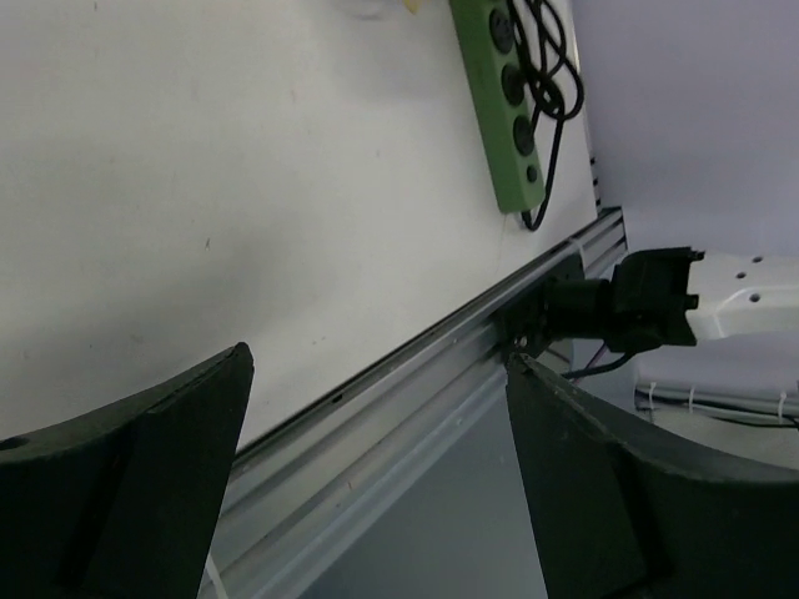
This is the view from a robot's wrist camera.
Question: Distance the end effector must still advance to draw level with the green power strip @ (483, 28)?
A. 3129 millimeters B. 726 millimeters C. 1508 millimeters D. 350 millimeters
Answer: D

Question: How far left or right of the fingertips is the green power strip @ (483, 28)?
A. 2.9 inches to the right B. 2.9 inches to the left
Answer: A

